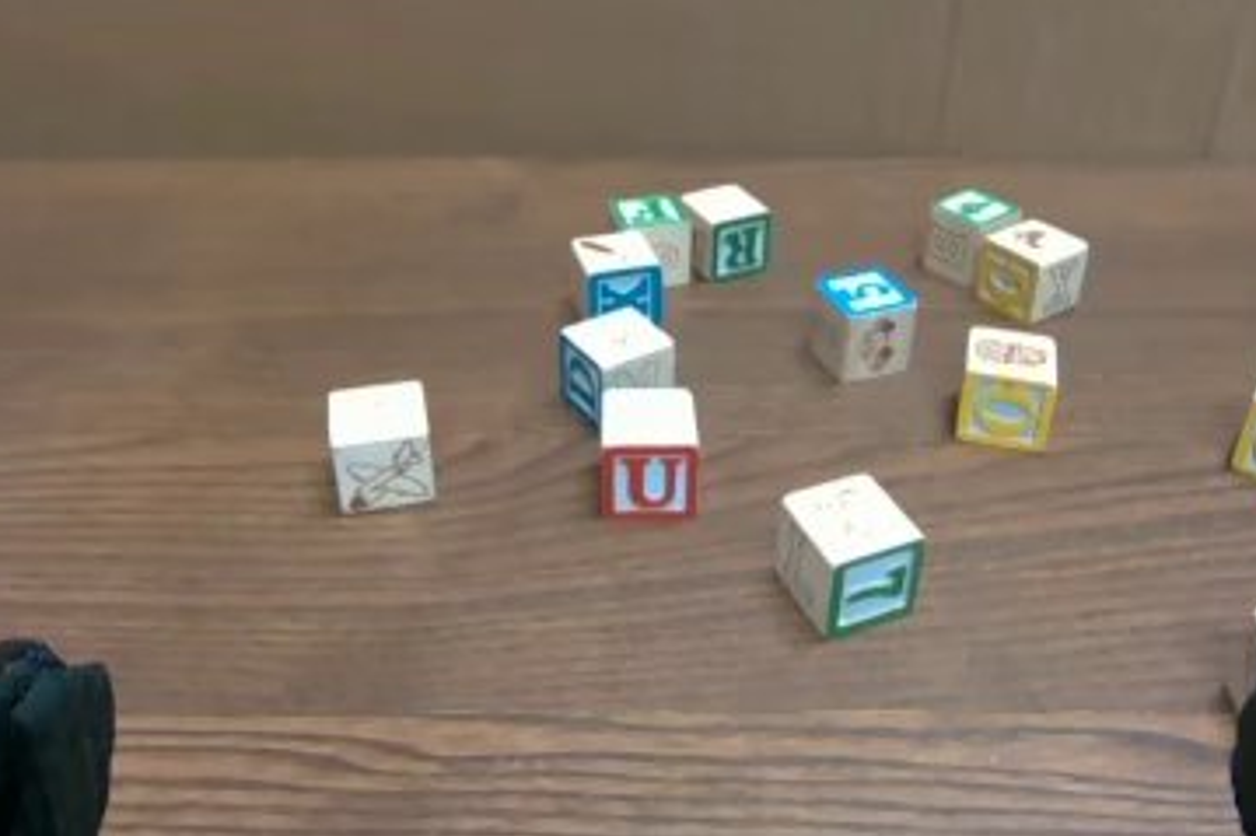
Actual length of the white cube at (x=383, y=431), please. [inches] Use a full sentence. -> The longest side of the white cube at (x=383, y=431) is approximately 1.6 inches.
What's the grasp width for the white cube at (x=383, y=431)? [inches] Use a full sentence. -> Measured across, the white cube at (x=383, y=431) comes to 1.1 inches.
How wide is the pale cube at (x=848, y=543), for grasping purposes? [inches] Use a full sentence. -> Edge to edge, the pale cube at (x=848, y=543) spans 1.7 inches.
From the camera, how far is the white cube at (x=383, y=431)? [inches] Use a full sentence. -> The range from the camera to the white cube at (x=383, y=431) is 14.0 inches.
Range to the pale cube at (x=848, y=543)? [inches] Use a full sentence. -> From the lens, the pale cube at (x=848, y=543) is about 12.3 inches away.
